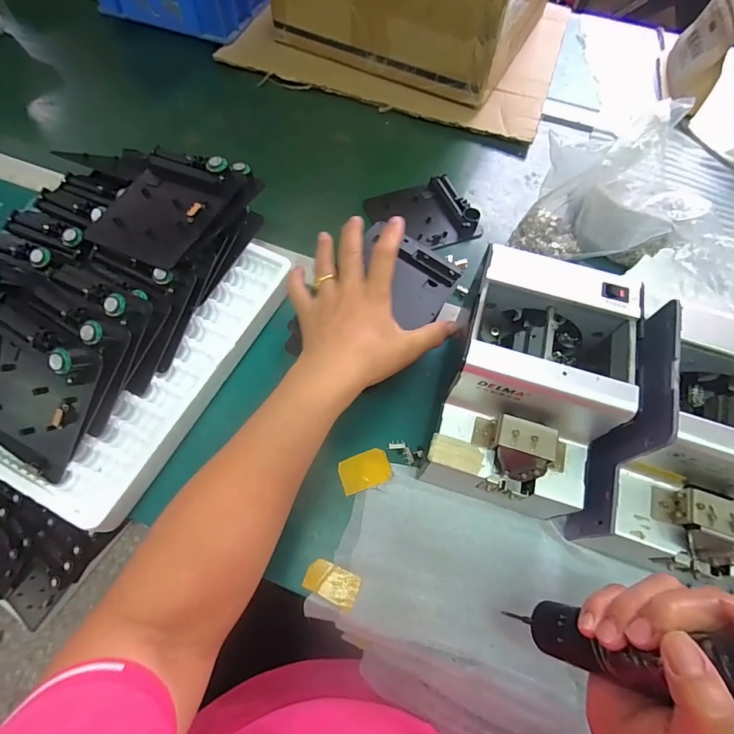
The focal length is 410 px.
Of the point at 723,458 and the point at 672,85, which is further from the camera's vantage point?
the point at 672,85

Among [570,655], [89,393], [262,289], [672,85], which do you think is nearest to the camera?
[570,655]

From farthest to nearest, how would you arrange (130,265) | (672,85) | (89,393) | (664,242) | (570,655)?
(672,85) > (664,242) > (130,265) > (89,393) > (570,655)

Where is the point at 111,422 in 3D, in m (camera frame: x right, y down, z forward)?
(-0.242, 0.053, 0.390)

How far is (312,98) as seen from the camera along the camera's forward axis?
648 millimetres

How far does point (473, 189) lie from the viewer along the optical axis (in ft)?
1.93

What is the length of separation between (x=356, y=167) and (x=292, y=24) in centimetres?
28.8

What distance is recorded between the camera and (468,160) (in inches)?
24.30

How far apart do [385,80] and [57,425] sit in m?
0.65

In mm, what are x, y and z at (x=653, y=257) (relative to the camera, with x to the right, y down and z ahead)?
(341, -131, 488)

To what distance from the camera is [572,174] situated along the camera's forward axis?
1.585 feet

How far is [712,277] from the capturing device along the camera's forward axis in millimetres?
388

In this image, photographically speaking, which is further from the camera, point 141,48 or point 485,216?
point 141,48

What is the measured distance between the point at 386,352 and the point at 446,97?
1.687ft

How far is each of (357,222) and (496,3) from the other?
397mm

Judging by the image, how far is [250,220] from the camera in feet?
1.54

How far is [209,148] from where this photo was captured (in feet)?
1.94

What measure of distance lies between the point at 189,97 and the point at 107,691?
74.7 centimetres

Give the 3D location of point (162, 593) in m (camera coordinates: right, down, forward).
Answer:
(-0.117, 0.129, 0.235)

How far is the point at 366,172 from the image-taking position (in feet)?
1.94

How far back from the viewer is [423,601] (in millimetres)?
352

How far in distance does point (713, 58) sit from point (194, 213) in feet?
2.54

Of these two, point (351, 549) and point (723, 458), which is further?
point (351, 549)
